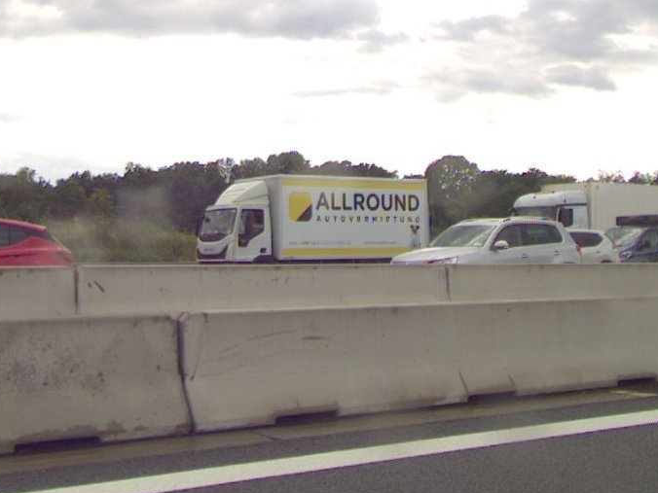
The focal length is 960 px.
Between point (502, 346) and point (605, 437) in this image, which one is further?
point (502, 346)

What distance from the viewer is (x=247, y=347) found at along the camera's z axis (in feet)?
23.7

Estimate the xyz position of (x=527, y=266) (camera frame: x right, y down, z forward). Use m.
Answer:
(3.08, 0.29, 15.95)

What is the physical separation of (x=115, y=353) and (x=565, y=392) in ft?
13.8

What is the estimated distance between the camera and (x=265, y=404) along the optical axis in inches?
280

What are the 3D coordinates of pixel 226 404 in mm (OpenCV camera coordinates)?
(-752, 1100, 6933)

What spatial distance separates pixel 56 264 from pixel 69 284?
10.9 inches

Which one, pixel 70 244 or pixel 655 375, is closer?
pixel 655 375

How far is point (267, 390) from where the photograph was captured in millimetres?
7231

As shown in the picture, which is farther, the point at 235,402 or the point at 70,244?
the point at 70,244

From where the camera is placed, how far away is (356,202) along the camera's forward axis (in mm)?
31431

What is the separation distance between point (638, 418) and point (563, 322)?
5.77ft

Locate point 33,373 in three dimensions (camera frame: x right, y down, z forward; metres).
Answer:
(-1.94, 0.81, 6.11)

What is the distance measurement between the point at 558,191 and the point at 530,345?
33.2 meters

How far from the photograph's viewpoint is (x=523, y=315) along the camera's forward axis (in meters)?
9.17

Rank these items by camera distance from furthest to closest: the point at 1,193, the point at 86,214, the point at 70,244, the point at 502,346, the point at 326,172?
the point at 1,193 → the point at 86,214 → the point at 326,172 → the point at 70,244 → the point at 502,346

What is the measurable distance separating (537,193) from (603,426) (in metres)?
35.1

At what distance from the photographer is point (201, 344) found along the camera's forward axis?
6.97 m

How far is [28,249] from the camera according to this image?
12811 mm

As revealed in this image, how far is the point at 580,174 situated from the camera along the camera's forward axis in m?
42.9

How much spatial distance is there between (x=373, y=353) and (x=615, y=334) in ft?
10.3

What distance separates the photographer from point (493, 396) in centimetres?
872

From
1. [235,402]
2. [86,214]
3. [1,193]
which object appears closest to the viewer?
[235,402]
